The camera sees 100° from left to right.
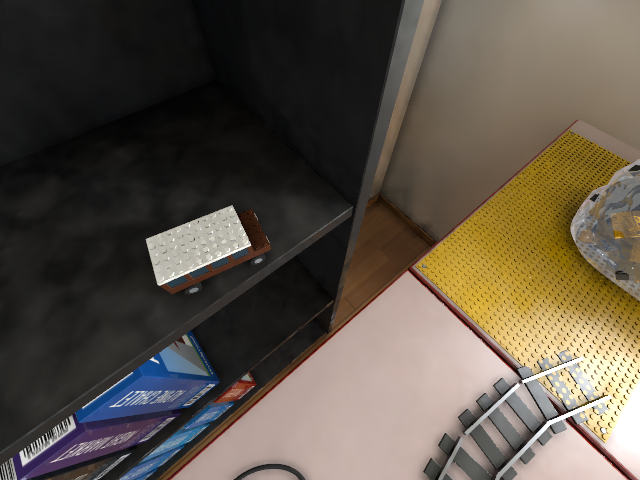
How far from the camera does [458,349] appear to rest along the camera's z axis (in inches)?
12.56

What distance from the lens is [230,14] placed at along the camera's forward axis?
28.5 cm

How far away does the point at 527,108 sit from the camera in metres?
0.648

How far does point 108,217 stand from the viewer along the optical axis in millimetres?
295

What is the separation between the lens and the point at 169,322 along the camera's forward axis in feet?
0.793

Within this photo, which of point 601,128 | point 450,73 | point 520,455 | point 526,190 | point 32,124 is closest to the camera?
point 520,455

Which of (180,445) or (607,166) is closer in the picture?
(607,166)

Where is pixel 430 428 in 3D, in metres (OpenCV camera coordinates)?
(0.116, 0.198, 0.281)

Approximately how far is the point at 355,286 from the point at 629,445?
2.819 ft

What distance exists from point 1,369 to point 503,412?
0.473m

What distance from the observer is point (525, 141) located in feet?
2.268

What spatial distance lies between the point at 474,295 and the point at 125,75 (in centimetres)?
53.5

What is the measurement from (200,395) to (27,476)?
249mm

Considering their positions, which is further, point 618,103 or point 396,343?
point 618,103

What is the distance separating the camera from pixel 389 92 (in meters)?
0.191

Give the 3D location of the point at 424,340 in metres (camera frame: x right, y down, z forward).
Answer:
(0.126, 0.121, 0.323)

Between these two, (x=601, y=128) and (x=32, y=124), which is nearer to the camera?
(x=32, y=124)

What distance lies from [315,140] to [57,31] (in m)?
0.296

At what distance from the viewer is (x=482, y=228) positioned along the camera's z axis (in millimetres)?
401

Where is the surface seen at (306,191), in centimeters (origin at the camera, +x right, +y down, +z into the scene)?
(-1.6, -5.7, 31.7)

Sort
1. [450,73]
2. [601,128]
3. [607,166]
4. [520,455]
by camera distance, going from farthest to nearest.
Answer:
[450,73] > [601,128] > [607,166] > [520,455]

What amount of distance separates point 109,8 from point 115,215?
0.230m

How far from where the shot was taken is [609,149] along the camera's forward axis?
490 millimetres
